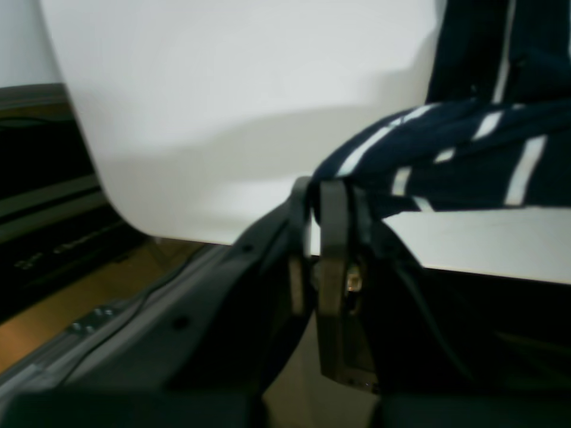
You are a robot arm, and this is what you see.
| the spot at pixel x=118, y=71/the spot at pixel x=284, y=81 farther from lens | the spot at pixel x=118, y=71 |
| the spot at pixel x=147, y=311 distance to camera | 21.0 inches |
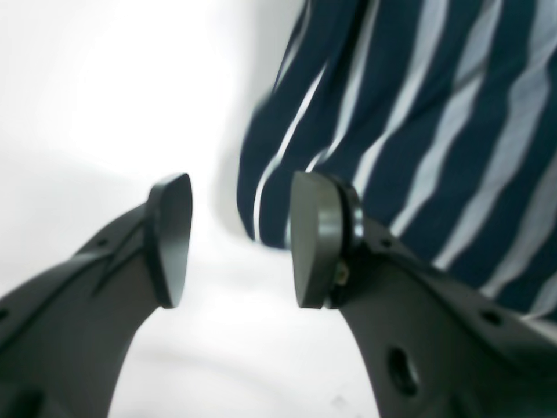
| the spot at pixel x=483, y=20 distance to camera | 7.9 inches |
